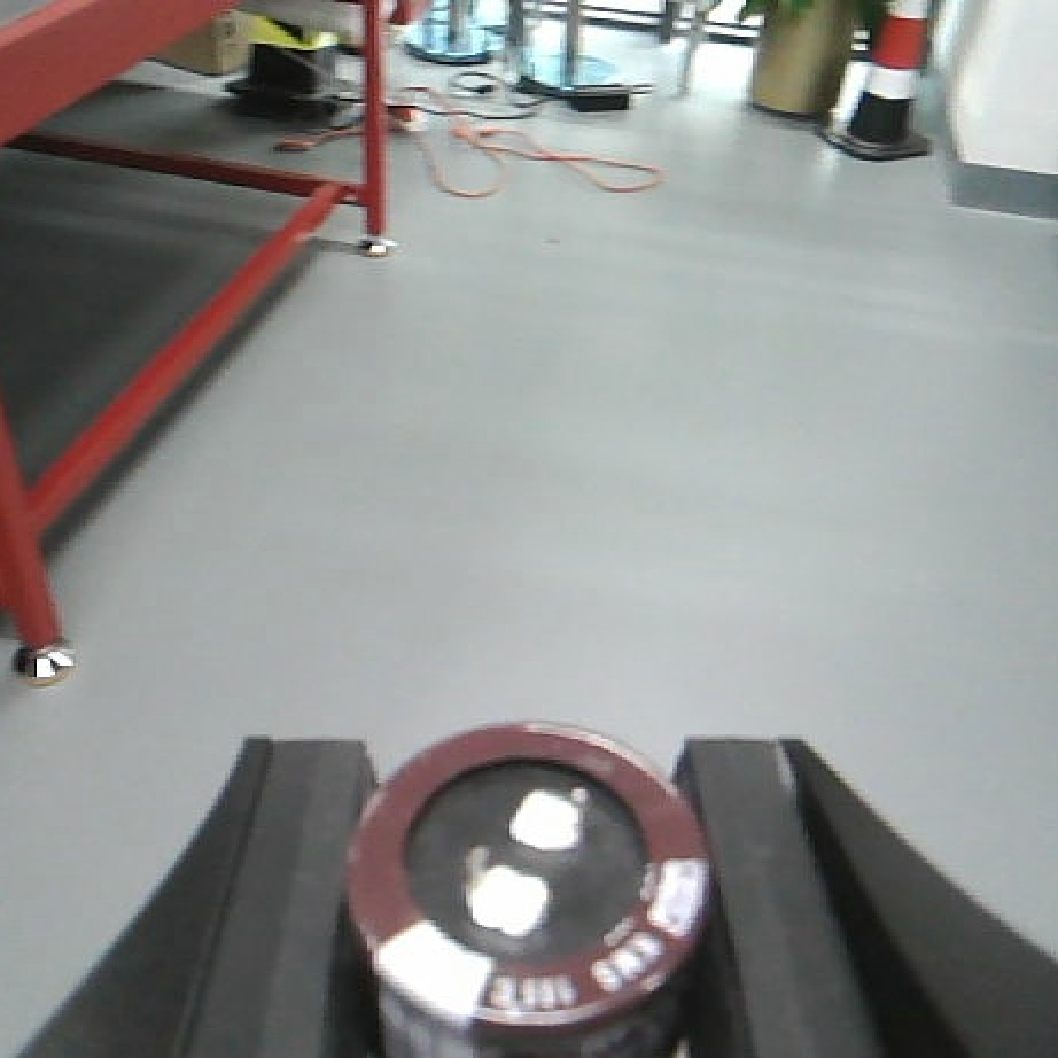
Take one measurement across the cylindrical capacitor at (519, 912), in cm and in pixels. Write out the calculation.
Physical size: about 3.1 cm
Edge pixels: (352, 912), (703, 912)
Apparent size = 703 - 352 = 351 px
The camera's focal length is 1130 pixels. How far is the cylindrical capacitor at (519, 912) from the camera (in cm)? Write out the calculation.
Distance from the camera = focal length * physical size / apparent size = 1130 * 3.1 / 351 = 10.0 cm
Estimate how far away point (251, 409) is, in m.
2.06
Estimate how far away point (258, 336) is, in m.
2.26
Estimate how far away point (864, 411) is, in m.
2.17
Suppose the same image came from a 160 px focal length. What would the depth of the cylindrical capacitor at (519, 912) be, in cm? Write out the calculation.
Distance from the camera = focal length * physical size / apparent size = 160 * 3.1 / 351 = 1.4 cm
